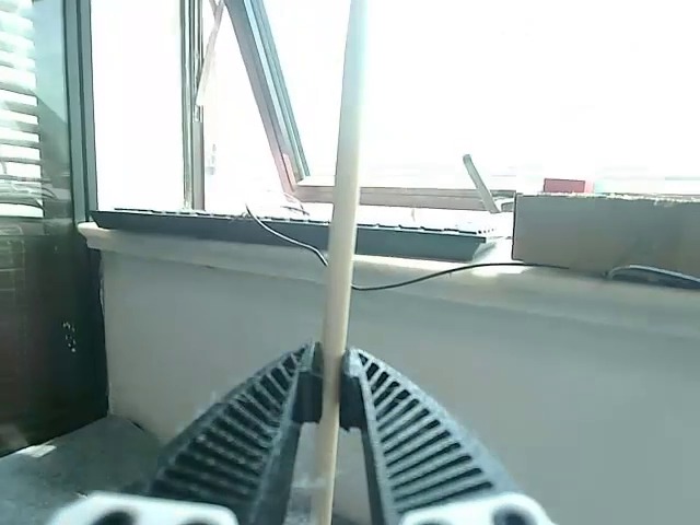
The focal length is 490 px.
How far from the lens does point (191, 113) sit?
0.78 meters

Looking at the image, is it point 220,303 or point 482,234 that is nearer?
point 482,234

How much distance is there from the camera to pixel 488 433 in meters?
0.43

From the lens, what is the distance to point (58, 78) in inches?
23.90

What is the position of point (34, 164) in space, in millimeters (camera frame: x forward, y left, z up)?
(603, 400, 120)

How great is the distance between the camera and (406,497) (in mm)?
80

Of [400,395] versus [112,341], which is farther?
[112,341]

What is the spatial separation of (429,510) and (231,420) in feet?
0.14

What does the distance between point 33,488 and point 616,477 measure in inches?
23.09

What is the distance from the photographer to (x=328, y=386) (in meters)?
0.13

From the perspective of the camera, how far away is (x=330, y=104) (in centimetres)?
88.0

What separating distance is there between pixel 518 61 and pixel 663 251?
1.559ft

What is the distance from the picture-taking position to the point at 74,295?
2.168 feet

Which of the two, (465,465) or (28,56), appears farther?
(28,56)

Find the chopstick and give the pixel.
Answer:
(347, 164)

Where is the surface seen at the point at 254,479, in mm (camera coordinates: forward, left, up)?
(83, 18, -36)

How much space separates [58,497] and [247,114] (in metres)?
0.65

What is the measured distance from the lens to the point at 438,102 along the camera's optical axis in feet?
2.55
